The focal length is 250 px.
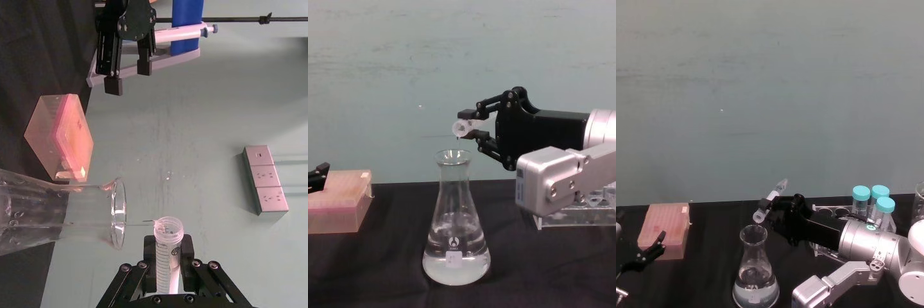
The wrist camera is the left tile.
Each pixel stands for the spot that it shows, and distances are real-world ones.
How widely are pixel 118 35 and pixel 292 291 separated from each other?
77.1 centimetres

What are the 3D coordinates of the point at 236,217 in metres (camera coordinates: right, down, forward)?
(0.264, 0.205, 0.805)

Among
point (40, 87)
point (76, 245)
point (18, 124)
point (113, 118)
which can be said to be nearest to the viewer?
point (18, 124)

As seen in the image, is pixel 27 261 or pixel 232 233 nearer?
pixel 27 261

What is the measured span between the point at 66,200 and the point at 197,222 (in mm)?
702

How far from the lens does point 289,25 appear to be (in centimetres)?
148.2

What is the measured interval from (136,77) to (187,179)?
597 mm

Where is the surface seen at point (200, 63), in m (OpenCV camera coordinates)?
(0.236, -0.462, 1.279)

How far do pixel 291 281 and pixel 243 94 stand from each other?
773mm

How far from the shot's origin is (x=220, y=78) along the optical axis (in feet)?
3.958

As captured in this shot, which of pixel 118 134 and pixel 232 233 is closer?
pixel 232 233

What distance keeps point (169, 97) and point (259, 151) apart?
454mm

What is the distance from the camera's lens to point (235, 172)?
90.3 cm

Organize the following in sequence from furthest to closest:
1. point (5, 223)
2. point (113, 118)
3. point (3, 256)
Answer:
point (113, 118) → point (3, 256) → point (5, 223)

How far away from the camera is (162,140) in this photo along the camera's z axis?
3.258ft

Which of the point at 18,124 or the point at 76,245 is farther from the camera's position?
the point at 76,245

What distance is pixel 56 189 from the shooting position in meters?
0.156

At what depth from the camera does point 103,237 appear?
142mm

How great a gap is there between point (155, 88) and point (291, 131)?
611 millimetres

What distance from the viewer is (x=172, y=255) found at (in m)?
0.149

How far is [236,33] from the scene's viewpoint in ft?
4.724

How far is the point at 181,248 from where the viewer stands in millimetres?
147

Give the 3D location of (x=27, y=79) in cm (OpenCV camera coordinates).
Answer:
(-16.8, -9.9, 33.5)
